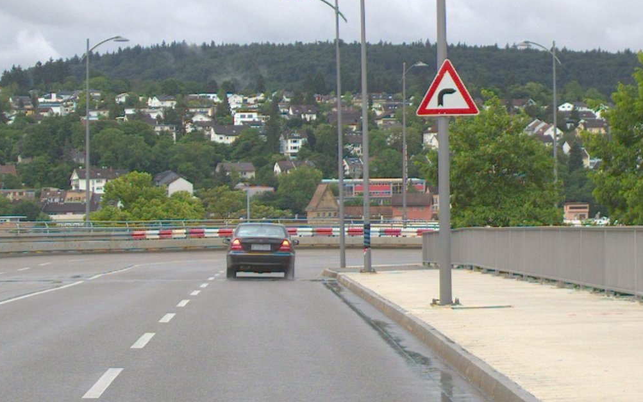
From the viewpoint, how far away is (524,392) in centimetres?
1570

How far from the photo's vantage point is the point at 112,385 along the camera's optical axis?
17388 millimetres

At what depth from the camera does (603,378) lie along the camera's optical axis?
1620 cm

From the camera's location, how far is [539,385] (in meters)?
15.9

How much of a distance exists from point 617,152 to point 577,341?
35318 millimetres

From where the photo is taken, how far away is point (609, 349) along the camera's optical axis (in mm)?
19152

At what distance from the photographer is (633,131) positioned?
54.6 meters

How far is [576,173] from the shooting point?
64048 mm

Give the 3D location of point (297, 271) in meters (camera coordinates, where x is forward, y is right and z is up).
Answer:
(54.19, -0.59, -1.72)

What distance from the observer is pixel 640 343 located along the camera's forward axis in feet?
65.9

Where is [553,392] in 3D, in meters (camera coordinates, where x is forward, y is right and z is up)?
(15.21, 1.61, -1.31)

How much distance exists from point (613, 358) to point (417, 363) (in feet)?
7.44

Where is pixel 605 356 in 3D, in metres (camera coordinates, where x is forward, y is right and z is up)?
(18.38, 2.37, -1.30)

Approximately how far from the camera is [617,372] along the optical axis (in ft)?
54.9
